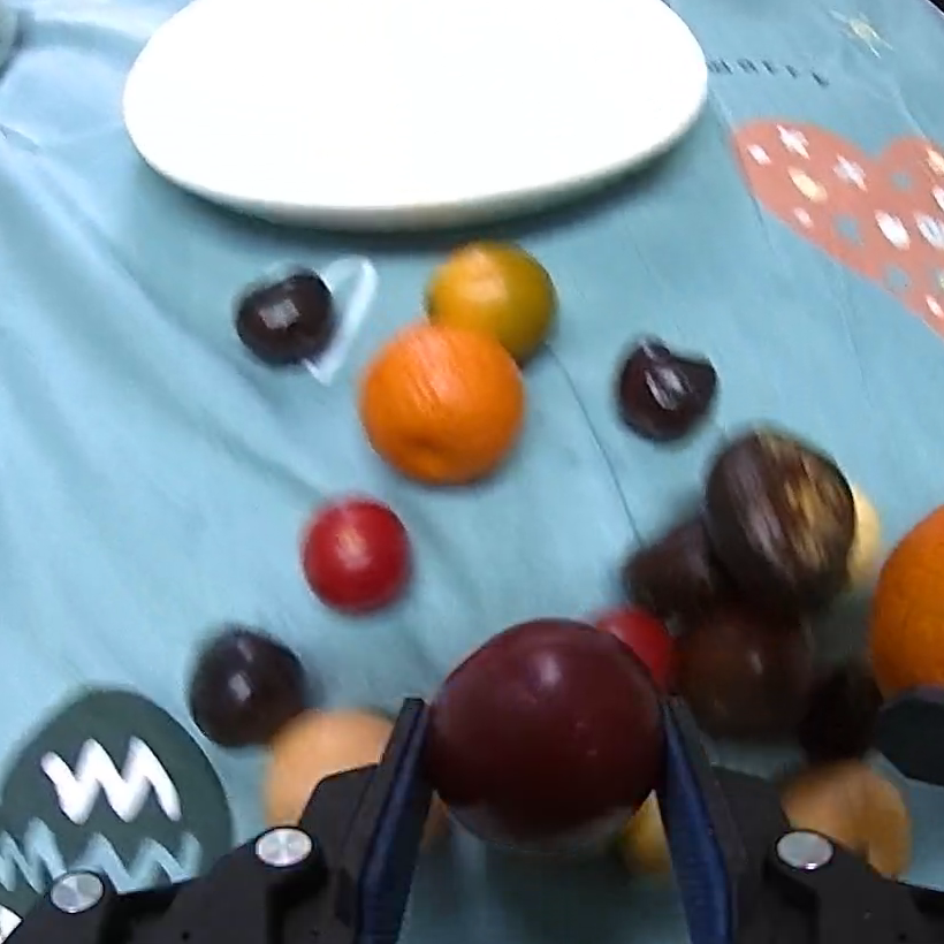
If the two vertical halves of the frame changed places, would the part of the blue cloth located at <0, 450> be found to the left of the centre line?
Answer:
No.
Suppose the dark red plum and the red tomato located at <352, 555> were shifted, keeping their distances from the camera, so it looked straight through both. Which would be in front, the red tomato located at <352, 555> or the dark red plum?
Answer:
The dark red plum.
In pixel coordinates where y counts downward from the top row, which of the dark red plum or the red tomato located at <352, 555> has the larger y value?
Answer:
The dark red plum.
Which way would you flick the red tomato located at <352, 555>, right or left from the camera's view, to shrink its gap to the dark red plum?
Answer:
Right.
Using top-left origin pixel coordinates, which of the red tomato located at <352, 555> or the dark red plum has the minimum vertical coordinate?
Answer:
The red tomato.
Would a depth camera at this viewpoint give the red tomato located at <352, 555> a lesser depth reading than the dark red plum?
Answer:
No.
